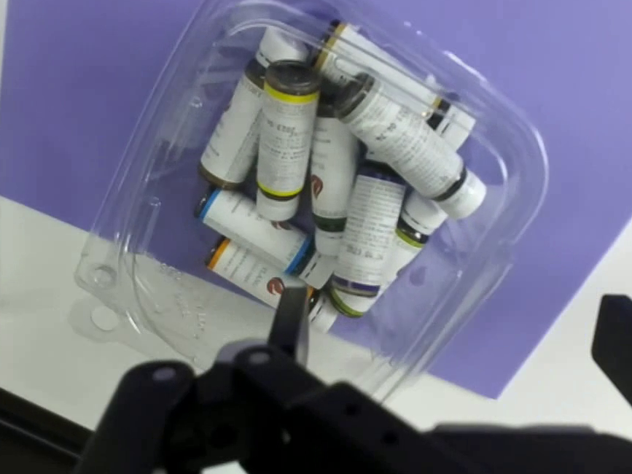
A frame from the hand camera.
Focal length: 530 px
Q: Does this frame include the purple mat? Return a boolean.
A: True
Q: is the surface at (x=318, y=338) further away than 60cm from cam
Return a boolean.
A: False
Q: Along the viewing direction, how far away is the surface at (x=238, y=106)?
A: 25.7cm
